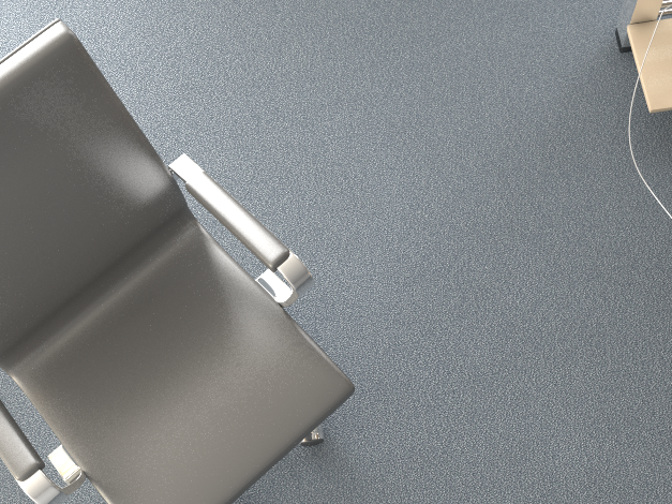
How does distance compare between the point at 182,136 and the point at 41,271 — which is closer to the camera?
the point at 41,271

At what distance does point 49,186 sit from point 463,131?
50.2 inches

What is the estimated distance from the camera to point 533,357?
233cm

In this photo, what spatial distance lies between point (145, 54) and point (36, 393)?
1222 millimetres

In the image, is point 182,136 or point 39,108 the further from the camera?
point 182,136

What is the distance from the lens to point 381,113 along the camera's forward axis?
8.65 feet

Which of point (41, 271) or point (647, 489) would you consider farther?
point (647, 489)

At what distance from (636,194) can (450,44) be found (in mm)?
675

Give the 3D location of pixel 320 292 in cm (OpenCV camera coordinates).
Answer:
(-4, 10, 245)

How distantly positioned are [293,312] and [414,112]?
0.66 metres

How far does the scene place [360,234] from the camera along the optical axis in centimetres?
250

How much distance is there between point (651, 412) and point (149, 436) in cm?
120

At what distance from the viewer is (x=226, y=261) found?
1957mm

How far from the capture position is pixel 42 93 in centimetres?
156

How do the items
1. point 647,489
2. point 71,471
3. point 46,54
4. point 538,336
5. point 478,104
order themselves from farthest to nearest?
1. point 478,104
2. point 538,336
3. point 647,489
4. point 71,471
5. point 46,54

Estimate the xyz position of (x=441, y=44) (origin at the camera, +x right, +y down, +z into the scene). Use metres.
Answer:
(0.30, -0.58, 2.70)

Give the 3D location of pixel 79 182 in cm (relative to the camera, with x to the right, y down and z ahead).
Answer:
(-44, -12, 168)

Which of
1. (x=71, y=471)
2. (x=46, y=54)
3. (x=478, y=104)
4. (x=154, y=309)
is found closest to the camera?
(x=46, y=54)

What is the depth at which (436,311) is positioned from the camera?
240 cm

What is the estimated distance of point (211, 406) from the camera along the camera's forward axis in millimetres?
1798

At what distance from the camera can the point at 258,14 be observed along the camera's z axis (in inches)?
110

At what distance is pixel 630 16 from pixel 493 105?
0.42 meters

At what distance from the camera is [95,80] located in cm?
161
